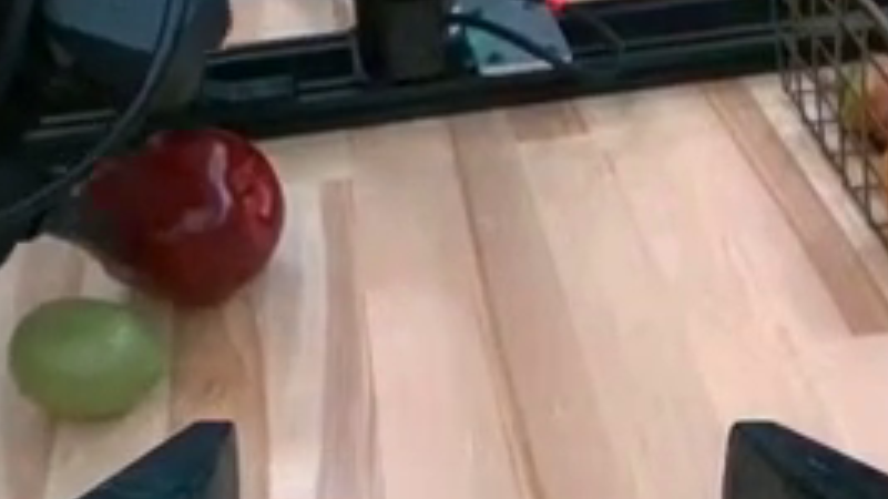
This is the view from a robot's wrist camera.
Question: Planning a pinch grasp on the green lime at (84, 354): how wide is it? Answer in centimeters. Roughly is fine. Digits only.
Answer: 6

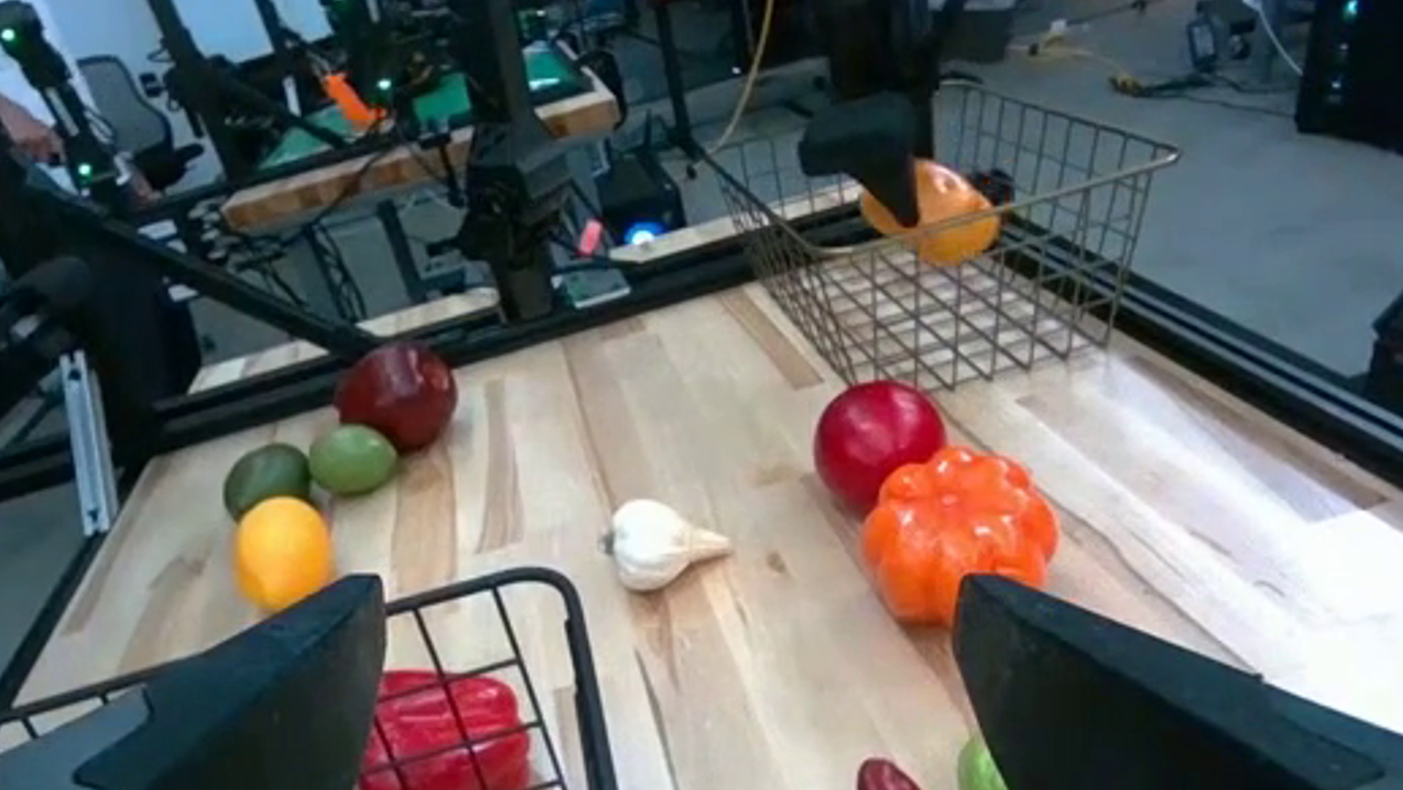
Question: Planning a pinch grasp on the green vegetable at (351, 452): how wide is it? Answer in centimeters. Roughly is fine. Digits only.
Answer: 6

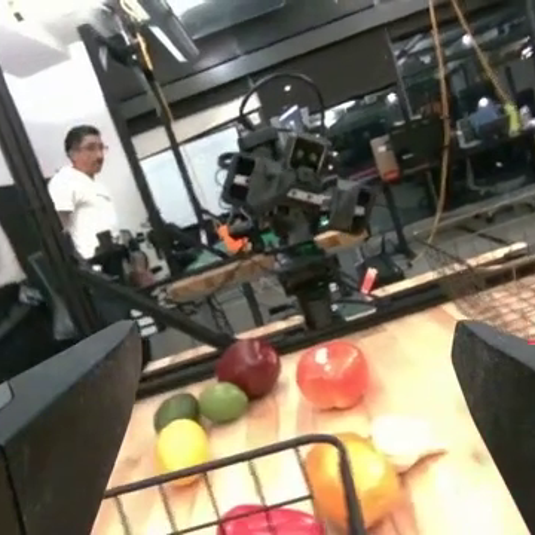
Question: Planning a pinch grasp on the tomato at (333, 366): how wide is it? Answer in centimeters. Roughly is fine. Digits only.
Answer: 8

